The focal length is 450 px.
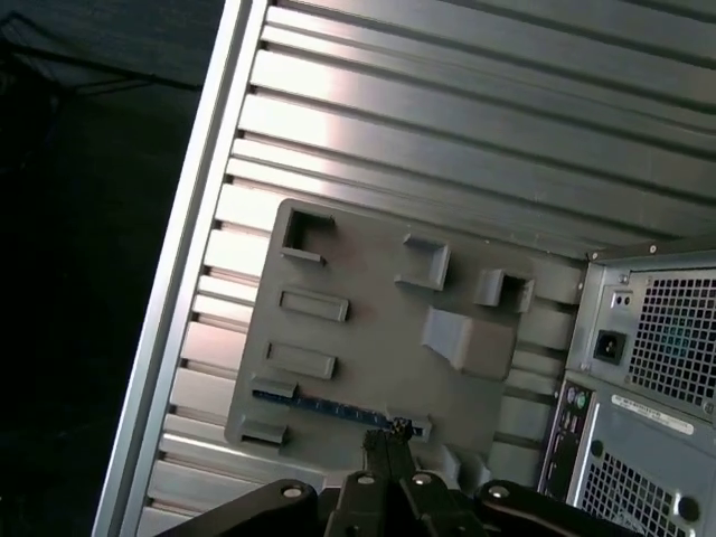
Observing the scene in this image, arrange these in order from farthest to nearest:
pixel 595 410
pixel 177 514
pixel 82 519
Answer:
pixel 82 519 → pixel 177 514 → pixel 595 410

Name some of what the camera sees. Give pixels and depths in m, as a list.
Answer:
- ram (337,406): 0.358 m

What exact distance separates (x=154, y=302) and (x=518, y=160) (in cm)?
33.1

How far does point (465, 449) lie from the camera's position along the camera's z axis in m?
0.37

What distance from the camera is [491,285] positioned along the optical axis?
0.34m

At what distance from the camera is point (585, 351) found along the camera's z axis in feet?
1.18

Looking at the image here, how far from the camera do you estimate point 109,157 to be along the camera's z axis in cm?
120.3

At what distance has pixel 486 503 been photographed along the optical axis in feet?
0.36

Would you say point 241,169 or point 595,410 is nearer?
point 595,410

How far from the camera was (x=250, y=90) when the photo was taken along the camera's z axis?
38.1cm

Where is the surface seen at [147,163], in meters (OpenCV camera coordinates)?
(-0.570, -0.301, 1.200)

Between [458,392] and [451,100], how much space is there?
248 millimetres

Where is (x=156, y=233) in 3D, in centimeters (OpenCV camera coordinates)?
(-54.1, -11.1, 119.2)

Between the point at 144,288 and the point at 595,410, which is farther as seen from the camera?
the point at 144,288

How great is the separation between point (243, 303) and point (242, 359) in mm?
46

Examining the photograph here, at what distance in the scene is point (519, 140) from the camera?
379 millimetres

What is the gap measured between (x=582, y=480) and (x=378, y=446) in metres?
0.23

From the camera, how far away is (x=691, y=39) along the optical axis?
384mm
